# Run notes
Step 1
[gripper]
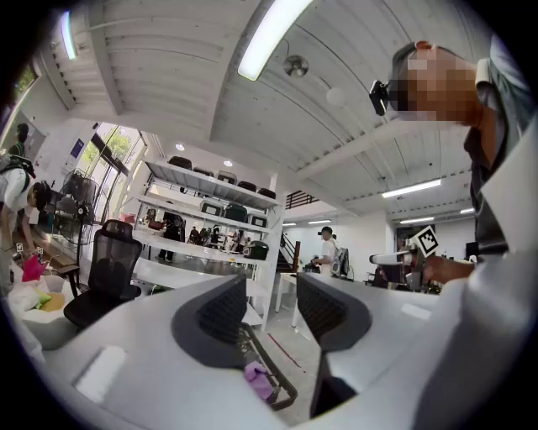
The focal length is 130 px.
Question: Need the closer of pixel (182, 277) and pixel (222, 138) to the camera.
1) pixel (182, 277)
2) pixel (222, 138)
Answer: 1) pixel (182, 277)

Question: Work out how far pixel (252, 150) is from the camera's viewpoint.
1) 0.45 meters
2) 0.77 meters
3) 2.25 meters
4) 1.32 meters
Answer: 3) 2.25 meters

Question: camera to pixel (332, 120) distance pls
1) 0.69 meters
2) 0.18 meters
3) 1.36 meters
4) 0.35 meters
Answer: 3) 1.36 meters

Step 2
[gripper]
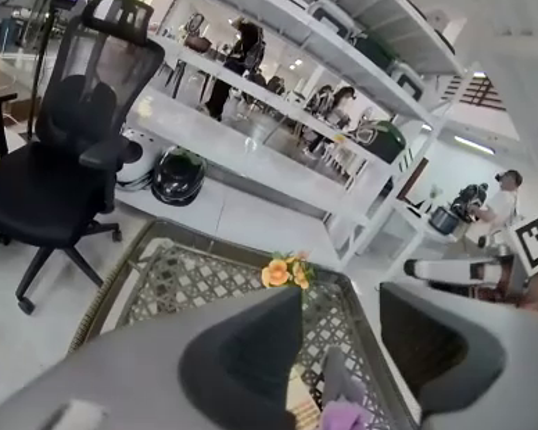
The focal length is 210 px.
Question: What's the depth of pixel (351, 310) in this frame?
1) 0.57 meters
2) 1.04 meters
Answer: 1) 0.57 meters

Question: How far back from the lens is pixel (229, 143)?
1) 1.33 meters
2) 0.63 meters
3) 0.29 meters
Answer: 1) 1.33 meters

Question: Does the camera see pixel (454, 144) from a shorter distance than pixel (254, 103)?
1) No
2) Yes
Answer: 2) Yes

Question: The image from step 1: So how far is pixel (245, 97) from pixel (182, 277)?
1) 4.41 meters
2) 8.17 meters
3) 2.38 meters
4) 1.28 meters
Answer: 3) 2.38 meters

